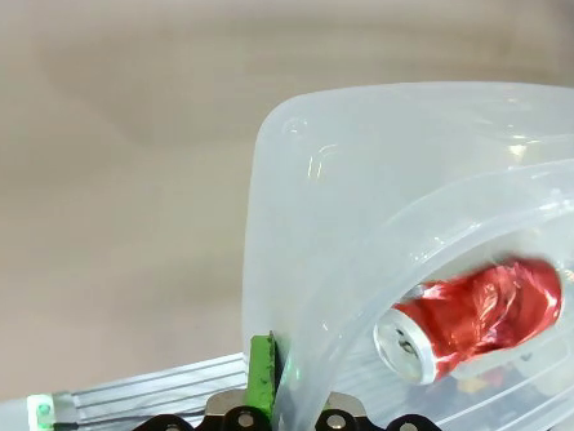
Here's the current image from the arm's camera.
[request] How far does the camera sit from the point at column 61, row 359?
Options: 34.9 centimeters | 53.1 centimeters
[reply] 34.9 centimeters
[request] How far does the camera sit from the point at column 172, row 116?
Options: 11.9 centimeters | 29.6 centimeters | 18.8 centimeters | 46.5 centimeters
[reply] 29.6 centimeters
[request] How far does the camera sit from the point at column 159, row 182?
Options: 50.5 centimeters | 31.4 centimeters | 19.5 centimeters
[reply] 31.4 centimeters
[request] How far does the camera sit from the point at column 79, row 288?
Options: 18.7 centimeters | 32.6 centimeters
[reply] 32.6 centimeters
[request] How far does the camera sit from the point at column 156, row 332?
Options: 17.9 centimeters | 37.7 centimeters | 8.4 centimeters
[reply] 37.7 centimeters
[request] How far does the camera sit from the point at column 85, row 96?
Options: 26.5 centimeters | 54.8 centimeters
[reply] 26.5 centimeters
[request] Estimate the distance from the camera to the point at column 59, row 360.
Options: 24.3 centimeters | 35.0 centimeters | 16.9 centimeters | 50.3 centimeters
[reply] 35.0 centimeters
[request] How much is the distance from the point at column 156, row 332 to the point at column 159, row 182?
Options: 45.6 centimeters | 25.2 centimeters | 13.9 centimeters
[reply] 13.9 centimeters
